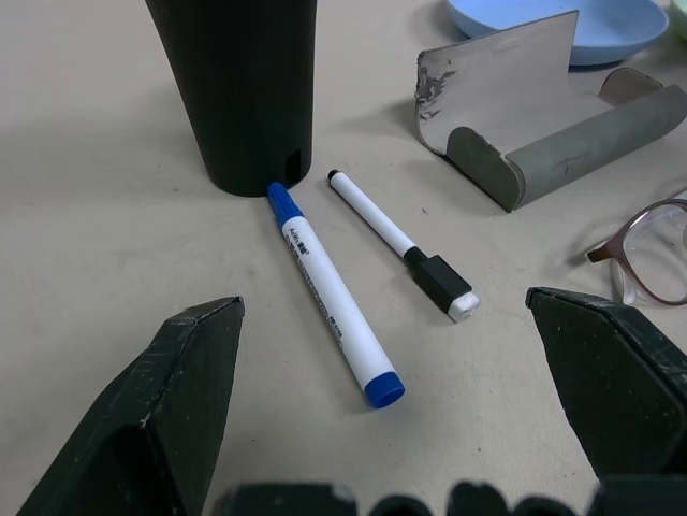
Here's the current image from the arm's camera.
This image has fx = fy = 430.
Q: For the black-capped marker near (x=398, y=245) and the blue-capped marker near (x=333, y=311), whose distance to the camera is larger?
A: The black-capped marker sits farther back.
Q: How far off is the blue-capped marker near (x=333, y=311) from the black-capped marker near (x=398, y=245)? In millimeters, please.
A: Estimated: 46 mm.
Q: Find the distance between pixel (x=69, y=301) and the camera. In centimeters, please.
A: Estimated at 16.7 cm.
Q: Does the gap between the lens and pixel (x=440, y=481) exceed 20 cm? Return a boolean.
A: false
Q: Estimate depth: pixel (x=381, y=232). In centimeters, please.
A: I'd estimate 19.1 cm.
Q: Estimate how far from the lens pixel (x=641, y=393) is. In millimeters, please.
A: It's about 66 mm away.
